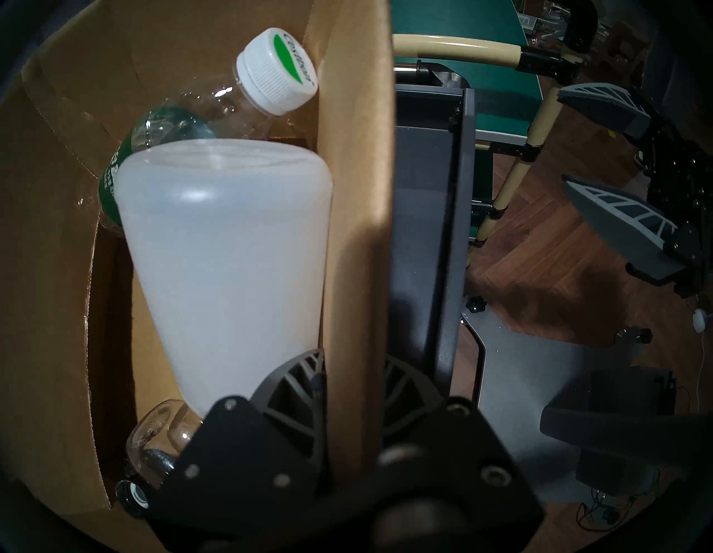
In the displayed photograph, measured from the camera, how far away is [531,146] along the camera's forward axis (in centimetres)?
34.7

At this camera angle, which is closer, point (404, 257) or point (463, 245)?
point (463, 245)

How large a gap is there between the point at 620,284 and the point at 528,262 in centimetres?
42.5

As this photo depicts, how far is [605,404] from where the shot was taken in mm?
689

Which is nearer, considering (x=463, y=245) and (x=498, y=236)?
(x=463, y=245)

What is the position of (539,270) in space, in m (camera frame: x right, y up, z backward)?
(0.735, 0.029, -1.017)

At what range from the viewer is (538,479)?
0.736 meters

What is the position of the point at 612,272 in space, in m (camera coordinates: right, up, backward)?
(1.074, 0.024, -0.966)

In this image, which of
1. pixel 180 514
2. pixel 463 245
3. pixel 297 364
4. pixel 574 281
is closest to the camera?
pixel 180 514

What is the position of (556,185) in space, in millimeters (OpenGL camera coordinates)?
(916, 420, -1116)

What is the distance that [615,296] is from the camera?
935 mm

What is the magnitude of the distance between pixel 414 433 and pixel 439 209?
23.8 centimetres

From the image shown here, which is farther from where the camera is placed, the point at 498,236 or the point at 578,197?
the point at 498,236

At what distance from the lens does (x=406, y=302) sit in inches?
9.77

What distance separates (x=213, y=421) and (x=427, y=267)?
220 mm

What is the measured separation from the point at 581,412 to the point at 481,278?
57.0cm

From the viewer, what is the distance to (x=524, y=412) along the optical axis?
2.676 feet

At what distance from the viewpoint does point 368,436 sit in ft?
0.224

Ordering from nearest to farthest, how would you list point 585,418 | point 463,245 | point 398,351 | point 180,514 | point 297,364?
point 180,514, point 297,364, point 463,245, point 398,351, point 585,418

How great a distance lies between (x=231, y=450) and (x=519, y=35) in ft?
2.260

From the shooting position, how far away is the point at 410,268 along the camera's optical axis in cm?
25.6

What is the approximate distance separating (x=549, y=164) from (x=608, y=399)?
1037mm

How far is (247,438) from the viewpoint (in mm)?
65
